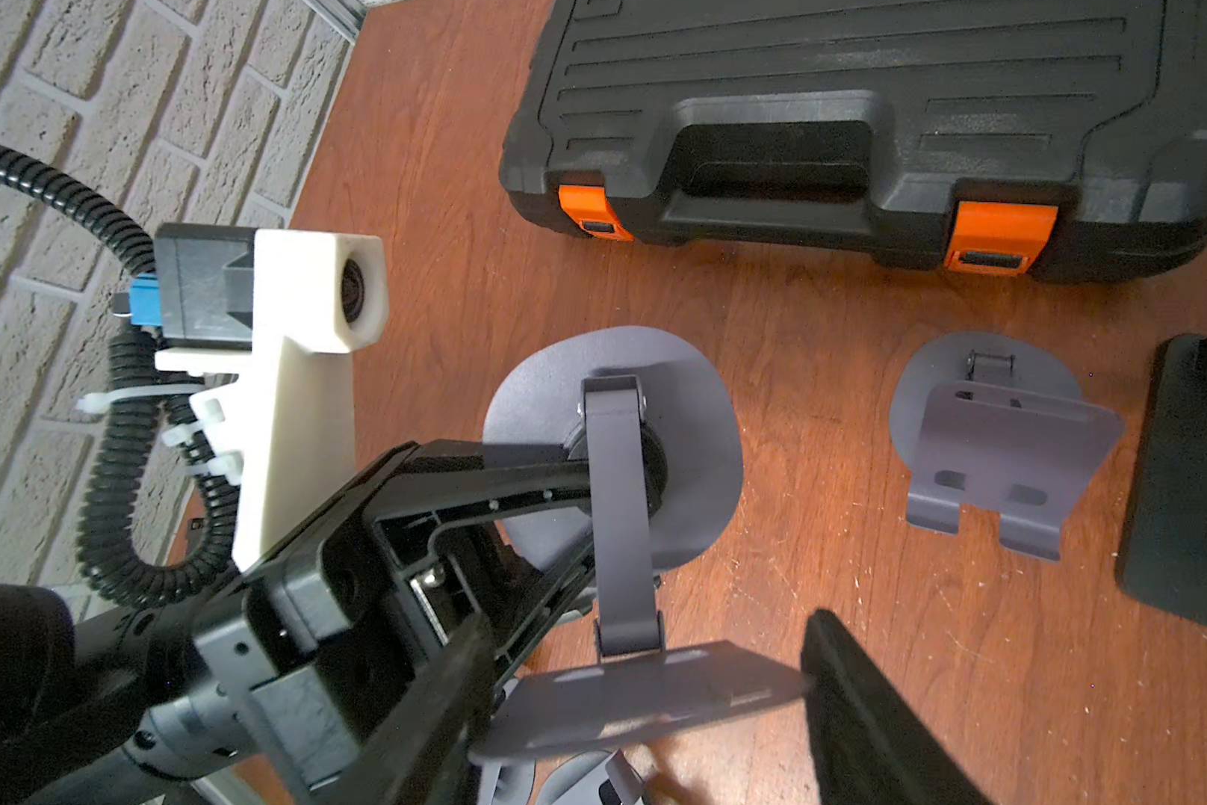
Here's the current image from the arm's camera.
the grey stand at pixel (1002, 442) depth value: 0.20 metres.
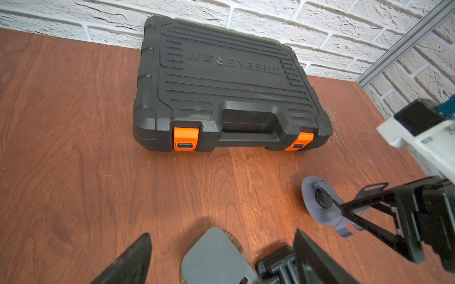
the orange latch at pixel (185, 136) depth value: 0.24 metres.
